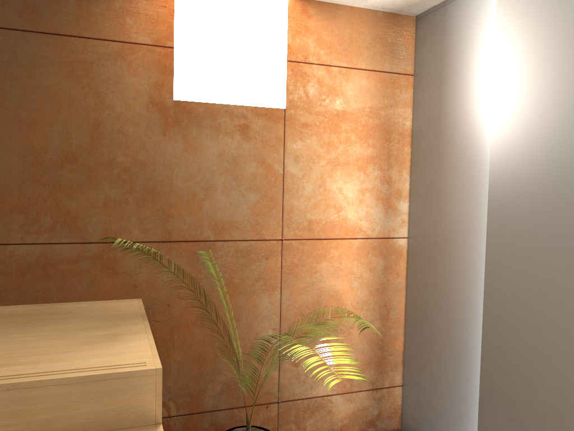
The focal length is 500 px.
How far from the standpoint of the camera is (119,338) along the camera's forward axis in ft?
6.06

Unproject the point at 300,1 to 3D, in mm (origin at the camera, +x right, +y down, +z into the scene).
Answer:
(71, -1156, 2694)

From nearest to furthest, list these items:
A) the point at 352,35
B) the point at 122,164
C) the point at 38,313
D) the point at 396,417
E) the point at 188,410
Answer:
the point at 38,313
the point at 122,164
the point at 188,410
the point at 352,35
the point at 396,417

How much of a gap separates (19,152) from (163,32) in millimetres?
890

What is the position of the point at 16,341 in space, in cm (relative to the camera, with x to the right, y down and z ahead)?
(-97, 45, 179)

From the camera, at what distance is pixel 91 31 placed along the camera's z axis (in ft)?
7.71

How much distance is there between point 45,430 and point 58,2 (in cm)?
185

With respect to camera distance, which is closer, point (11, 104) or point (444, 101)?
point (11, 104)

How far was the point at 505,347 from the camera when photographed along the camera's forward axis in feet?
6.96

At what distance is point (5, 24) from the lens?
2.23 m

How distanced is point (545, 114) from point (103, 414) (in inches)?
75.5

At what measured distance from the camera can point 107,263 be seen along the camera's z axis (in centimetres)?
244

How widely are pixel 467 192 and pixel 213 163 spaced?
4.29 feet

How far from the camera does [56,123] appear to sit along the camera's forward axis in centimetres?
232

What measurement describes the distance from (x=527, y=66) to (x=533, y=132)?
27cm

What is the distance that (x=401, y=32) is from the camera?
9.57ft

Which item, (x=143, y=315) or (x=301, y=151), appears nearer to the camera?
(x=143, y=315)

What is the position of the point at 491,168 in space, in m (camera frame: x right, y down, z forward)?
(0.89, -0.20, 2.18)

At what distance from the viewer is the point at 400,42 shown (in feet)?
9.57

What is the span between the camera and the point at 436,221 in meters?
2.75

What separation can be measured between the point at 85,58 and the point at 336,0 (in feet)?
4.44

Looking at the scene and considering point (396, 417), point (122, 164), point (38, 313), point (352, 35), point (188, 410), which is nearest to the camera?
point (38, 313)

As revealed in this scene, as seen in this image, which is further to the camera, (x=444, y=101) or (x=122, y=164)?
(x=444, y=101)
